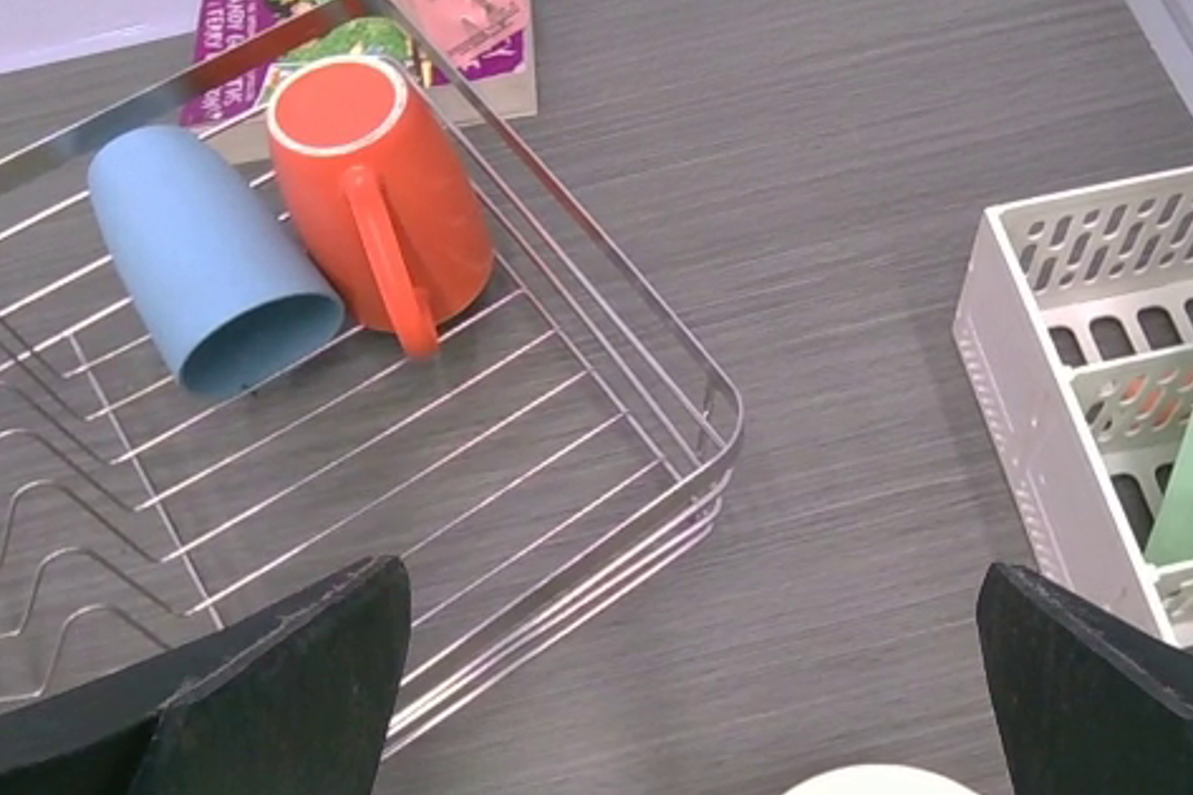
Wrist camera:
The cup located at 203,258 — how wide is it in reality?
About 2.7 inches
Depth estimate for the cup located at 203,258, please.
About 15.9 inches
